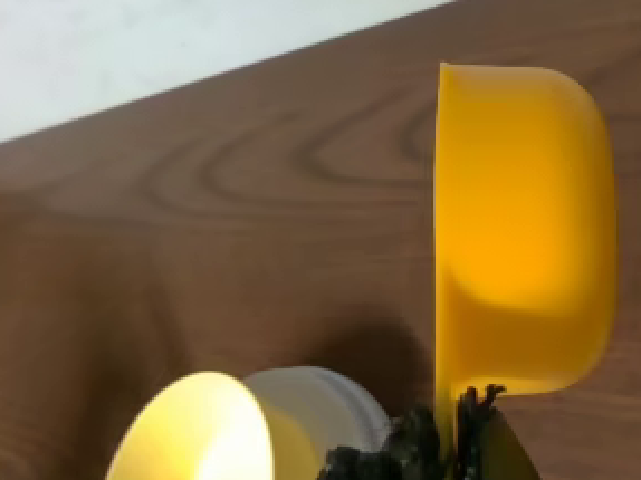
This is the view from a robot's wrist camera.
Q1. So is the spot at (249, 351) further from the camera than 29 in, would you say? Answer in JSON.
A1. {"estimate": false}

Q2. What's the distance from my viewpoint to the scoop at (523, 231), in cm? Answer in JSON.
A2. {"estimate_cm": 9.6}

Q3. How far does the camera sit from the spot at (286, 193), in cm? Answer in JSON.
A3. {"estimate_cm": 52.4}

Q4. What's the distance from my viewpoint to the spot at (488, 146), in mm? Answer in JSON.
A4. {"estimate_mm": 100}

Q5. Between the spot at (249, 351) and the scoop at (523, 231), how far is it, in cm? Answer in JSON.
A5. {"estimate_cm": 40.2}

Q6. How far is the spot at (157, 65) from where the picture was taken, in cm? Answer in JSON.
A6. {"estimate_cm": 66.9}

